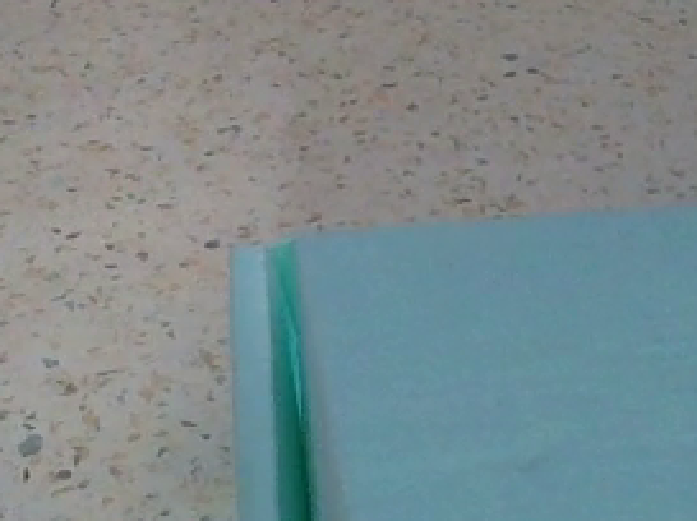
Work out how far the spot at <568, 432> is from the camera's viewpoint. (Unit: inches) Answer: 3.9 in, roughly.
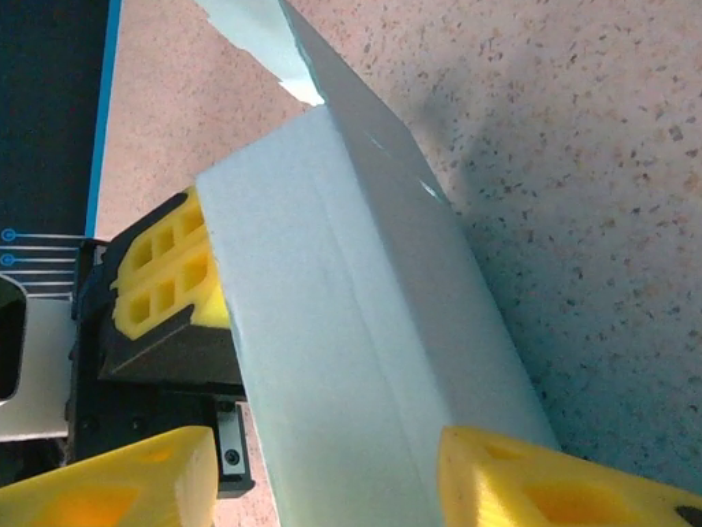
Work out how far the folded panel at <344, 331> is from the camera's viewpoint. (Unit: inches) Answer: 4.3 in, roughly.
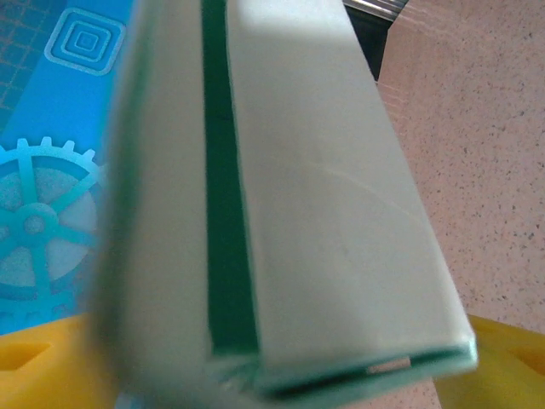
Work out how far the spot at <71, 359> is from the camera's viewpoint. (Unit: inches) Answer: 2.6 in, roughly.
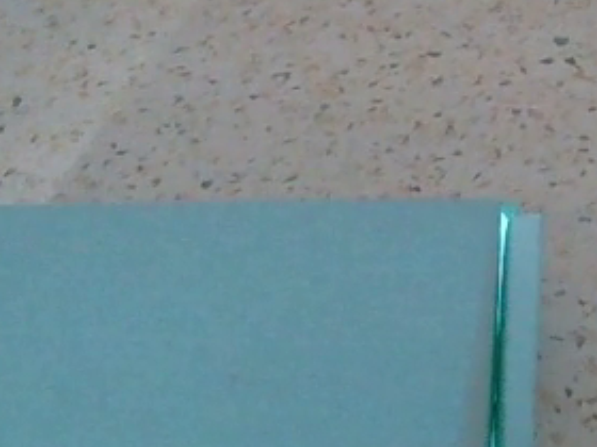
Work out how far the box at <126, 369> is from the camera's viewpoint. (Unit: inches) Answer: 4.8 in, roughly.
